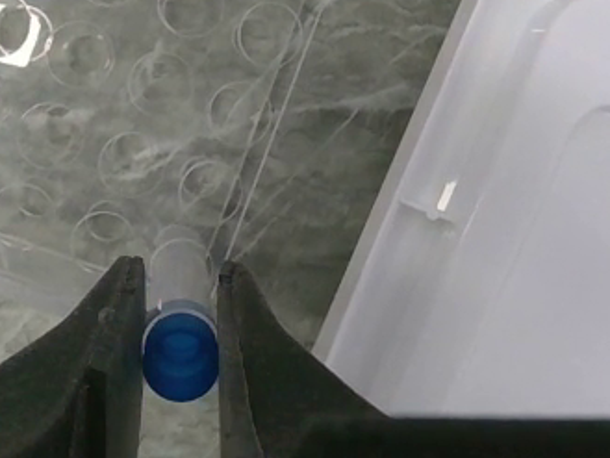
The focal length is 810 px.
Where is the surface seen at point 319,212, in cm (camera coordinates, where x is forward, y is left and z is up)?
(22.2, -0.3, 0.5)

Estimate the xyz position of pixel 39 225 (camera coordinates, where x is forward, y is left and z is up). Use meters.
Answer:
(0.206, 0.070, 0.001)

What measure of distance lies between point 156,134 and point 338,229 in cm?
5.6

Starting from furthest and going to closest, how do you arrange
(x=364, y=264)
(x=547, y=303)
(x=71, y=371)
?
1. (x=547, y=303)
2. (x=364, y=264)
3. (x=71, y=371)

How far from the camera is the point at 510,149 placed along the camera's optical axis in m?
0.181

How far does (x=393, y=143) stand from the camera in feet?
0.733

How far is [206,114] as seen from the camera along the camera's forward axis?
209mm

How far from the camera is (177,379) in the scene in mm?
122

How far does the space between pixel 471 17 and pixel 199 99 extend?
2.96 inches

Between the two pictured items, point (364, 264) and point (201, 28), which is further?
point (201, 28)

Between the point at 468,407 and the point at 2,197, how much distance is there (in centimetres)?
12.7

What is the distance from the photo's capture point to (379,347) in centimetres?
18.6

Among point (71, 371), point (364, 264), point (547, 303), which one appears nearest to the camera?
point (71, 371)

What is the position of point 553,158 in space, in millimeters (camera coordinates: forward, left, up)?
(184, -54, 16)

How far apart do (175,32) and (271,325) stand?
0.118m

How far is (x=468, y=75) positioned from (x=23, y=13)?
0.360 ft

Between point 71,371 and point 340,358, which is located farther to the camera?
point 340,358

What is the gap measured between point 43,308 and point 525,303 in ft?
0.399

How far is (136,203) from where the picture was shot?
8.26 inches

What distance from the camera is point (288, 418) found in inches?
3.07

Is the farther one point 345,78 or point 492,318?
point 345,78

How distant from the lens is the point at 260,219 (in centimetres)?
21.8

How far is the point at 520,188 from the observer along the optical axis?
7.25 inches
